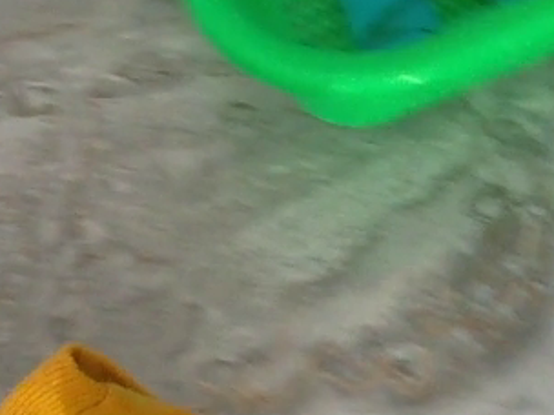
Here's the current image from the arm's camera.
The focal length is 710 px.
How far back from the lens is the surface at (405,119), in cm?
32.8
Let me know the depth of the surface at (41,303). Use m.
0.307
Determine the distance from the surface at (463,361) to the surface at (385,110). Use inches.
4.2
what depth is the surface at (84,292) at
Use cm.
30.8
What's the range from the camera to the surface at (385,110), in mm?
305
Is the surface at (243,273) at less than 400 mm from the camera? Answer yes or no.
yes
